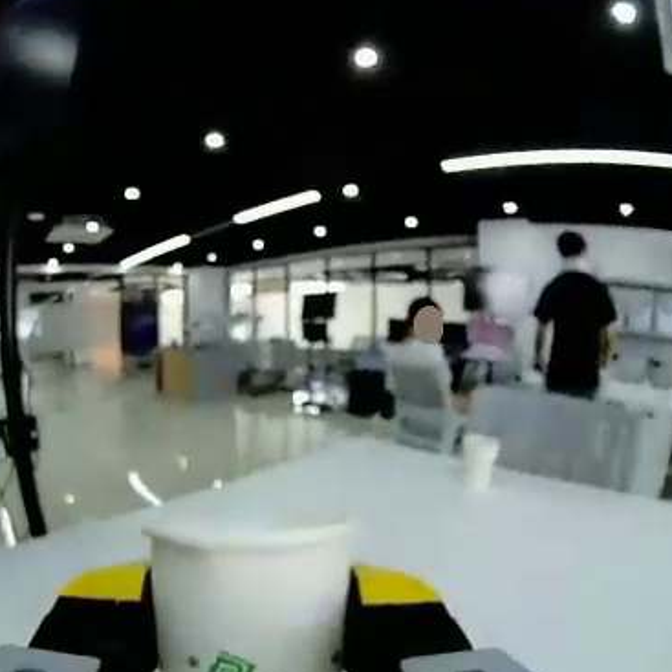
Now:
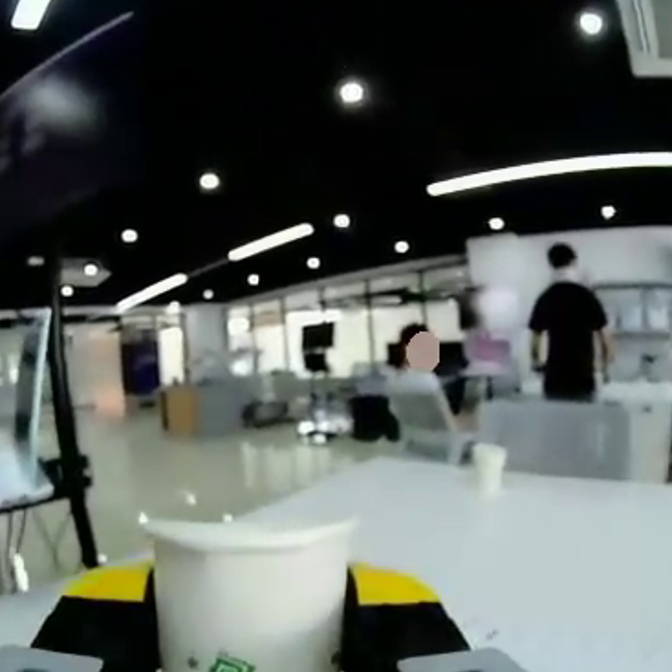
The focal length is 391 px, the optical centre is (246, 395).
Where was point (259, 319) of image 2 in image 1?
[261, 285]
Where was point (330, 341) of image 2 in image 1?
[331, 312]
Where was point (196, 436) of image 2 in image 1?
[190, 400]
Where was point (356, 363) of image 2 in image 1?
[356, 336]
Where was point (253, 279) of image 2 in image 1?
[258, 244]
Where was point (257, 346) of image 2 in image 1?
[257, 313]
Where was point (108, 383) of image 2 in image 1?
[107, 342]
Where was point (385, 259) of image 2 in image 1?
[393, 233]
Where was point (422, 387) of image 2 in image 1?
[420, 366]
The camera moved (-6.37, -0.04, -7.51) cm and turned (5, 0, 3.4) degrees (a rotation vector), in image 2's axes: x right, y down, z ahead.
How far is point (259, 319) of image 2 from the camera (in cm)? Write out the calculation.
Same point in image 1: (261, 285)
Lens distortion: small
Corrected for the turn = (261, 285) rotated by (-5, 0, -3.4) degrees = (255, 320)
Parallax in x = 255 - 259 = -4 px, too small to triangulate
Estimated depth: about 663.2 cm
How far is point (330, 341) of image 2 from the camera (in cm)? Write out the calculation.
Same point in image 1: (331, 312)
Lens distortion: small
Corrected for the turn = (331, 312) rotated by (-5, 0, -3.4) degrees = (326, 342)
Parallax in x = 326 - 330 = -4 px, too small to triangulate
Estimated depth: about 509.0 cm
